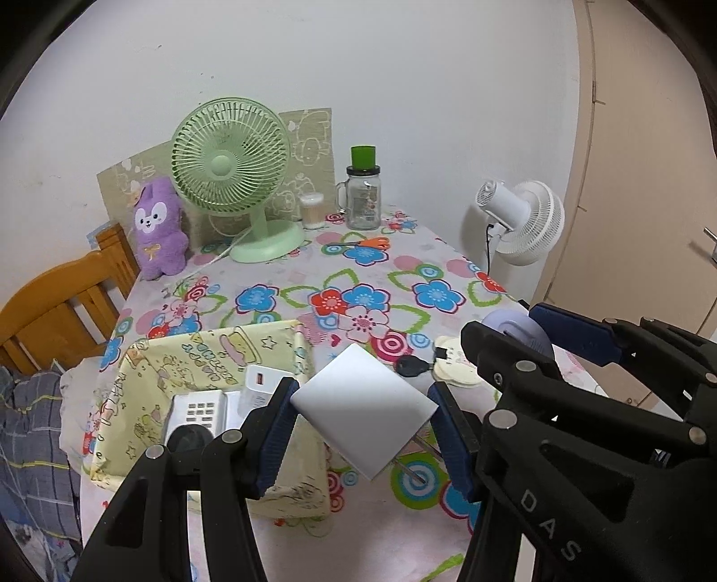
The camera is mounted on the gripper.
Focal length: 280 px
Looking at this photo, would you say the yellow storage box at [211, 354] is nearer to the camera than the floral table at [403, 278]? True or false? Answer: true
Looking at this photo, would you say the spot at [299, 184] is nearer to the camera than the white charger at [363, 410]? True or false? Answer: false
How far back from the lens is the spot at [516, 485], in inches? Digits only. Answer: 1.6
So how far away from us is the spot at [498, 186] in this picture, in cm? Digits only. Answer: 64.2
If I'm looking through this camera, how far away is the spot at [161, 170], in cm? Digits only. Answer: 44.3
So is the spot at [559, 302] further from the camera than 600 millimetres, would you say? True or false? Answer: true
